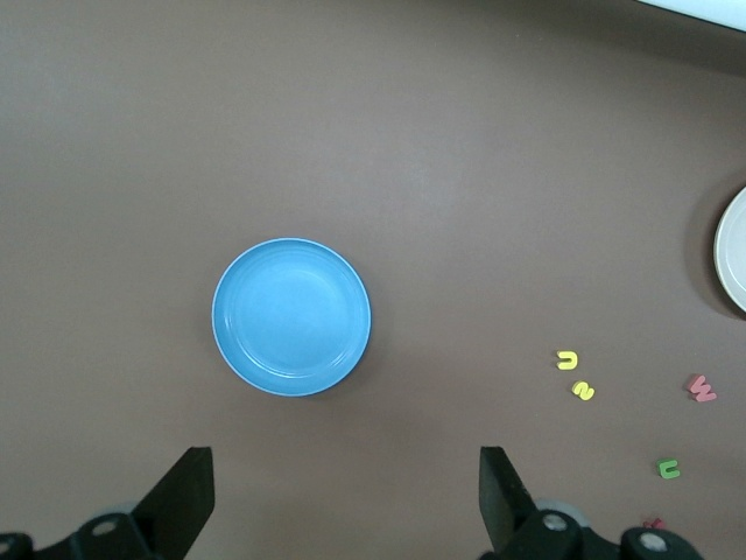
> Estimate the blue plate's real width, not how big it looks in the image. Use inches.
Around 7.8 inches.
